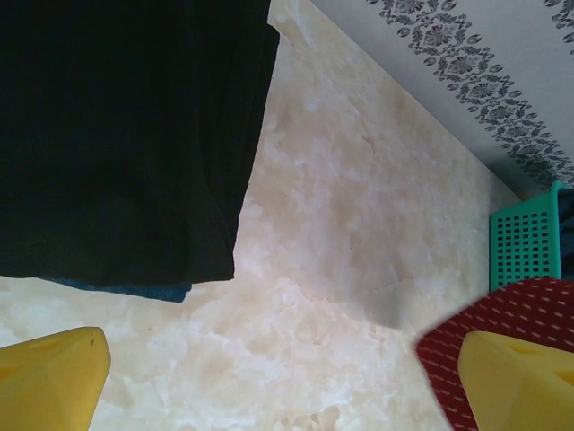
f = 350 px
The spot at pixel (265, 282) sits 31.8 cm from the camera.
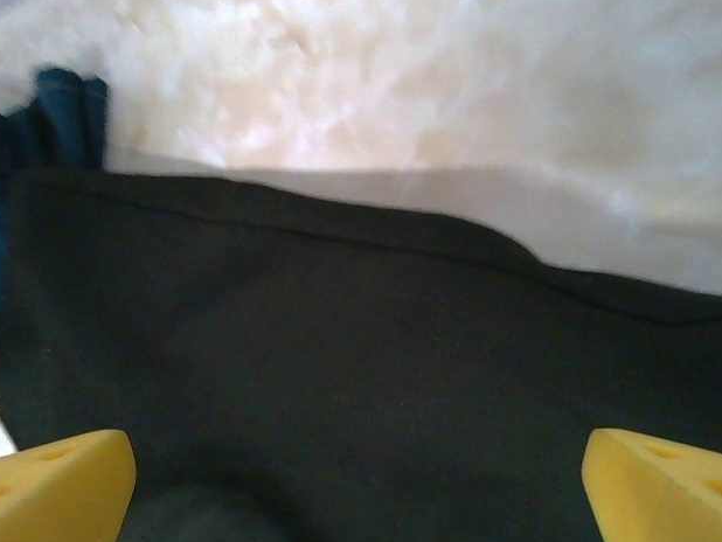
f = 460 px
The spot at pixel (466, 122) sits 19.1 cm from the camera.
